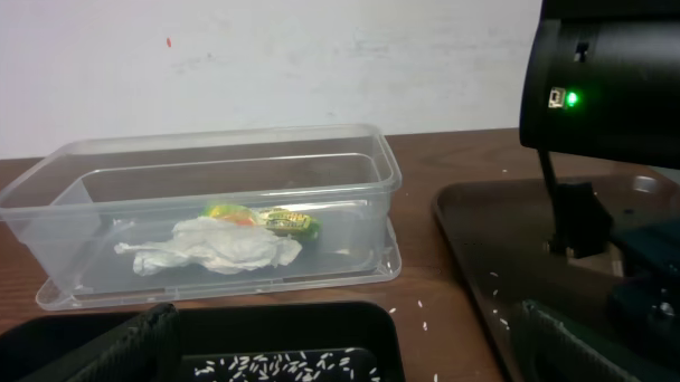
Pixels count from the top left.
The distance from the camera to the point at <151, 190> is 39.7 centimeters.
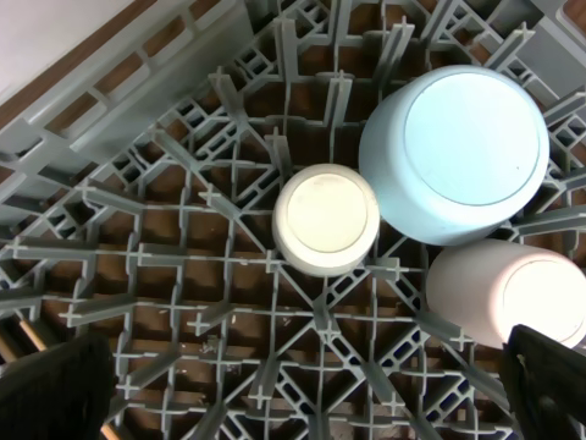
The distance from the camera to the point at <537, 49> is 29.6 centimeters.
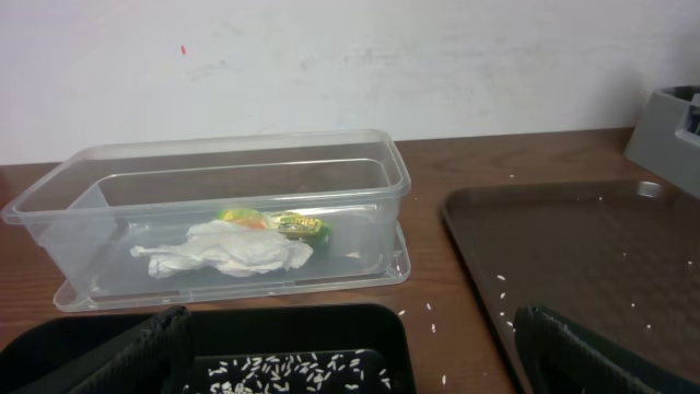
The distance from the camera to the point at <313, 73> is 54.1 centimeters.
